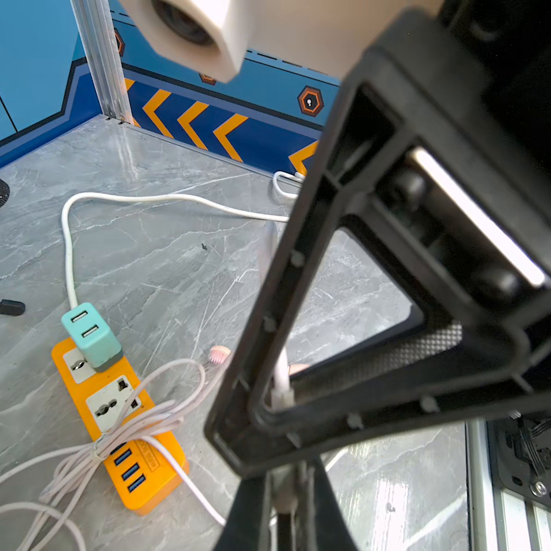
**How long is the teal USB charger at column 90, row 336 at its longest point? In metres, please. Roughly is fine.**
0.06

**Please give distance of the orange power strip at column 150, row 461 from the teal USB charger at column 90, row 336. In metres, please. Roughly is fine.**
0.10

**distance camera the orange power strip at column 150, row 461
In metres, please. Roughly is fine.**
0.24

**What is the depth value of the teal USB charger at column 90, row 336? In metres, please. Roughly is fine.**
0.25

